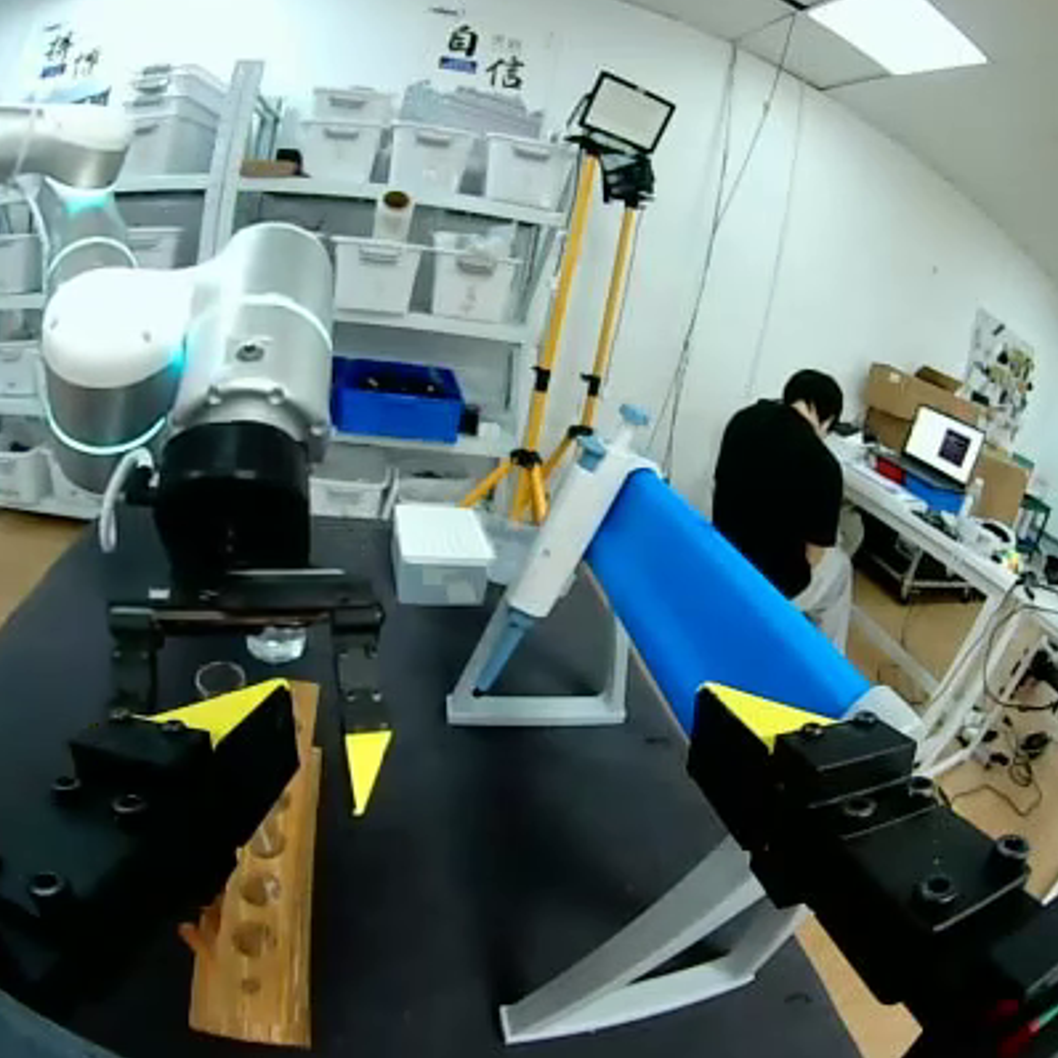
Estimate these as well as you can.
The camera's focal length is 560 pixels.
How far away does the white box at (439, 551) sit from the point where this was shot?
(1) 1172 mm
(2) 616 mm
2
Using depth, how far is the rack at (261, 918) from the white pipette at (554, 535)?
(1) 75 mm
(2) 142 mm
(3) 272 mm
3
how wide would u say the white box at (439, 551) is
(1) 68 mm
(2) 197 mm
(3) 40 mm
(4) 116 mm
4
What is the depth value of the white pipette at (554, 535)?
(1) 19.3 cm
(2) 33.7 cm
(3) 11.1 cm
2
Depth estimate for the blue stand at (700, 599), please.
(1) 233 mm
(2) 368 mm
1
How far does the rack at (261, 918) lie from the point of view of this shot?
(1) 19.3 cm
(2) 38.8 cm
1
